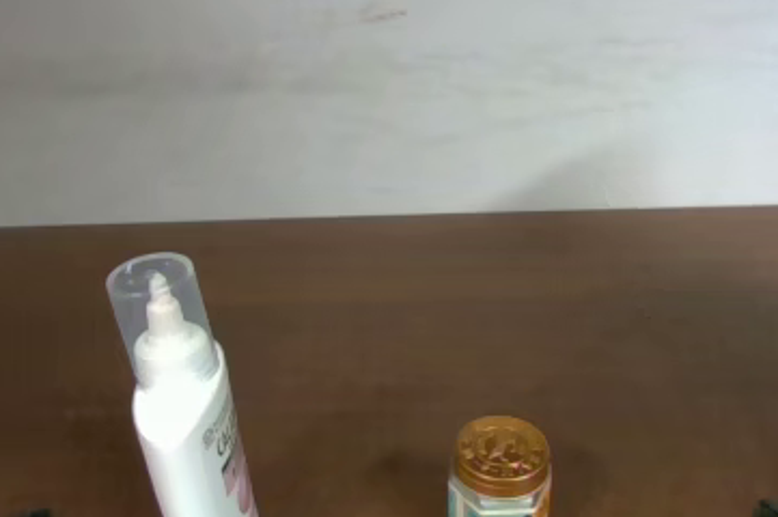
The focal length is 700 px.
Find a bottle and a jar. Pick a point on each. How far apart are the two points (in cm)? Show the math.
Bottle: at (184, 408), depth ≈ 24.0 cm
Jar: at (501, 464), depth ≈ 28.3 cm
Gap in the image plane ≈ 11.8 cm
Depth gap = 28.3 - 24.0 = 4.3 cm
Total distance = sqrt(gap in the image plane^2 + depth gap^2) = sqrt(11.8^2 + 4.3^2) = 12.6 cm
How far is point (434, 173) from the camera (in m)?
0.608
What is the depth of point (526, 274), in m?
0.525
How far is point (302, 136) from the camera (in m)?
0.592
